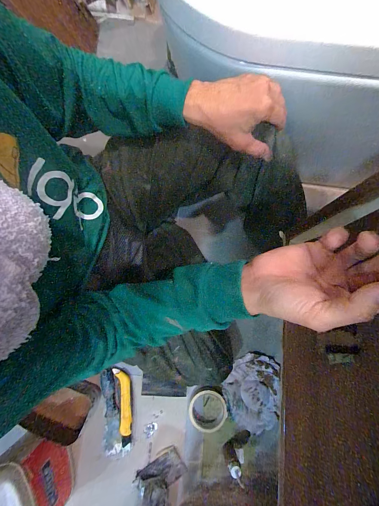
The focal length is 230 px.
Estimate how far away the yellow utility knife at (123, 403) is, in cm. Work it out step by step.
Edge pixels: (120, 368), (129, 446)
Actual span across the line of sight ≈ 19.7 cm
Apparent span = √((129 - 120)² + (446 - 368)²) = 79 px
Distance from the camera = focal length · actual span / apparent span = 230 · 19.7 / 79 = 57.4 cm
